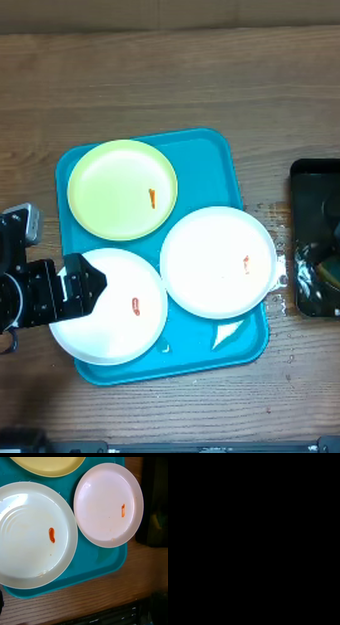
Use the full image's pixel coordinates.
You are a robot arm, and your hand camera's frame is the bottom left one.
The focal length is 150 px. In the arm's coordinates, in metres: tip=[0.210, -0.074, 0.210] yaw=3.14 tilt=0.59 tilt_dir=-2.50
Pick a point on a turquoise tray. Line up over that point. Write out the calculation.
Turquoise tray: pixel (110, 562)
Going straight down, the gripper lands at: (21, 548)
Gap right in the image ~ 0.223 m
Gap up in the image ~ -0.055 m
Image right, in the arm's axes = (cos(yaw), sin(yaw)) = (cos(3.14), sin(3.14)) = (-1.000, 0.002)
Image up, in the arm's axes = (-sin(yaw), cos(yaw)) = (-0.002, -1.000)
Move = gap right * image right + gap up * image up = 0.223 * (-1.000, 0.002) + (-0.055) * (-0.002, -1.000) = (-0.223, 0.055) m
New position = tip + move = (0.210, -0.074) + (-0.223, 0.055) = (-0.013, -0.019) m
Length of the move = sqrt((-0.223)**2 + 0.055**2) = 0.230 m
Lined up before moving (within 0.02 m)? 0.230 >= 0.02, so no
